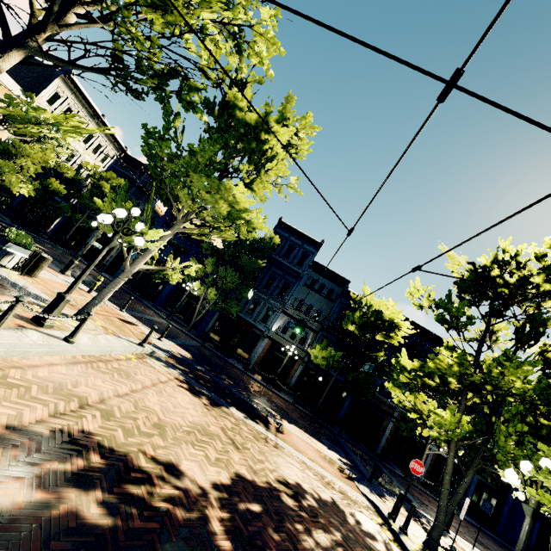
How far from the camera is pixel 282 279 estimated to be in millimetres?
28078

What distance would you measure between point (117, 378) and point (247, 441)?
13.5 ft

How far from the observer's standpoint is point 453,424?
8.48 metres

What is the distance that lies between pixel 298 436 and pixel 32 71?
126 ft

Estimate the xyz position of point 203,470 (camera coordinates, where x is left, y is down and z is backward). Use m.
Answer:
(1.39, 3.77, -5.32)

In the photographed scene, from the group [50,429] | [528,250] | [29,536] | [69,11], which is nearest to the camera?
[29,536]

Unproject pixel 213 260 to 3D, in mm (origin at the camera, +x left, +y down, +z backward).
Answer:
(5013, -1210, -22125)

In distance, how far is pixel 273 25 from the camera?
5598mm

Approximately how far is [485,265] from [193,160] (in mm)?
11841

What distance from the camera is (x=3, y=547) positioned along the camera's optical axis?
237 centimetres

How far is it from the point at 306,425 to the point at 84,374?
44.3 ft

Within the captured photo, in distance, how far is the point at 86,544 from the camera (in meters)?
2.79

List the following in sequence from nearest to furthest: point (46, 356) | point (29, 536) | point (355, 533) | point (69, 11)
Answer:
point (29, 536)
point (69, 11)
point (46, 356)
point (355, 533)

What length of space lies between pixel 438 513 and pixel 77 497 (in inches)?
406

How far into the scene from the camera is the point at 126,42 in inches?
215

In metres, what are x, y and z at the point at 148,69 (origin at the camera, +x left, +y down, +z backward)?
(2.62, -4.25, -5.68)

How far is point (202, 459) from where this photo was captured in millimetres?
5688

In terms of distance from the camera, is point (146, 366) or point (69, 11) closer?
point (69, 11)

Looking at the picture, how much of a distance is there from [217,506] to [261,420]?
7.00m

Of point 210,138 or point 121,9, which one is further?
point 210,138

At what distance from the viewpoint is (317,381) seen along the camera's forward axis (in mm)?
25250

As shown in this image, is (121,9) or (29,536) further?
(121,9)

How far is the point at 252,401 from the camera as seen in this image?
44.7 feet
